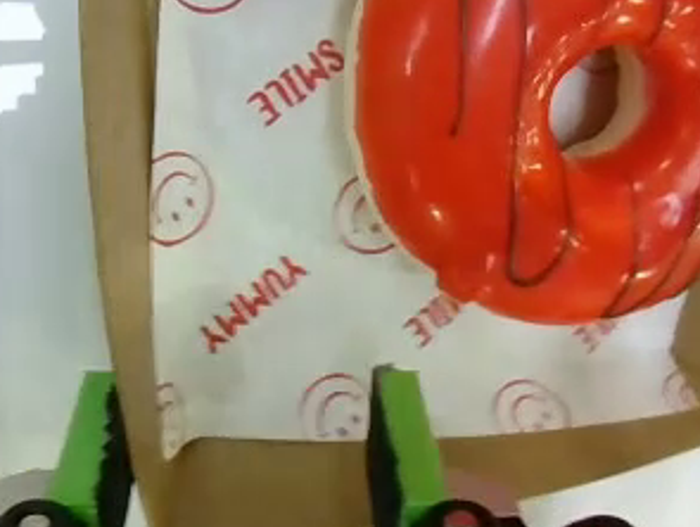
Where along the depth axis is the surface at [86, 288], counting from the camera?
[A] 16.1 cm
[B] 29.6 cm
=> [A]
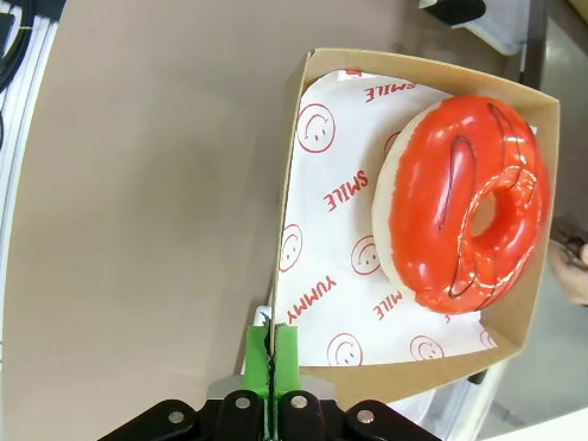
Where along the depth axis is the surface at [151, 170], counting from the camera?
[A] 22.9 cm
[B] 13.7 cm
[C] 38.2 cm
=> [C]
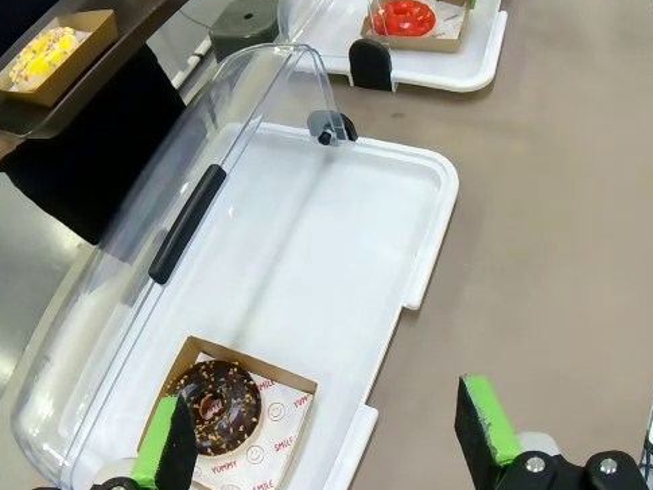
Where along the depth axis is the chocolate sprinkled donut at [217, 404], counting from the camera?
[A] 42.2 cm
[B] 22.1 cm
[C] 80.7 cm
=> [A]
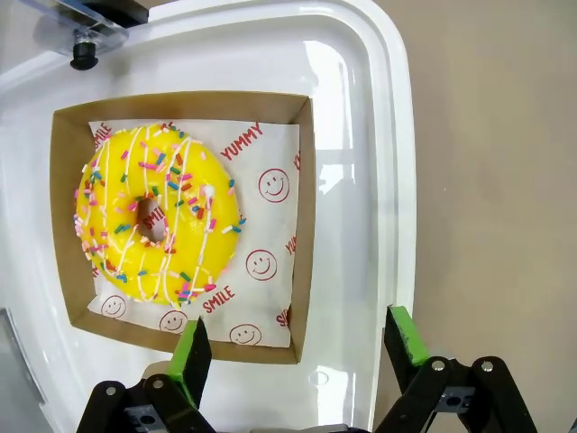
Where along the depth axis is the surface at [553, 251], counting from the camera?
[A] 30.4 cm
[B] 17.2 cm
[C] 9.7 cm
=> [B]
